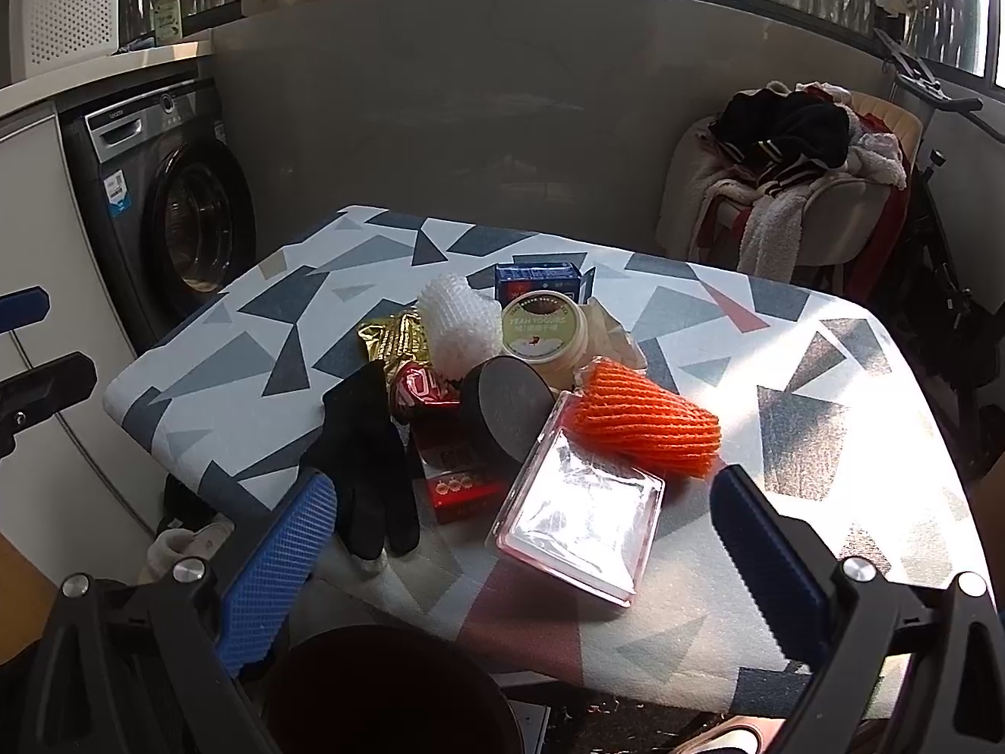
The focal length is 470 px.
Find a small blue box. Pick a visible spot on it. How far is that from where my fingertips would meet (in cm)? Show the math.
Where the fingertips would meet: at (528, 471), depth ≈ 12.9 cm
Small blue box: at (536, 279), depth ≈ 45.5 cm
Forward = object depth - fingertip depth = 45.5 - 12.9 = 32.6 cm
Right of the fingertips ≈ 1.0 cm
Down from the fingertips ≈ -9.9 cm
Straight-line distance = √(forward² + right² + down²) = √(32.6² + 1.0² + (-9.9)²) = 34.1 cm
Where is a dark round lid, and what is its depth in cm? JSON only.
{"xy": [513, 406], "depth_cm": 34.5}
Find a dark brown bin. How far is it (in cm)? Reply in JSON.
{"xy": [394, 729], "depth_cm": 40.5}
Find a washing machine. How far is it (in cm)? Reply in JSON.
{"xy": [174, 221], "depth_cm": 87.0}
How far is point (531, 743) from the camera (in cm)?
46.4
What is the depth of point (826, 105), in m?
0.82
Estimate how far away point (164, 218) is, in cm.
74.7
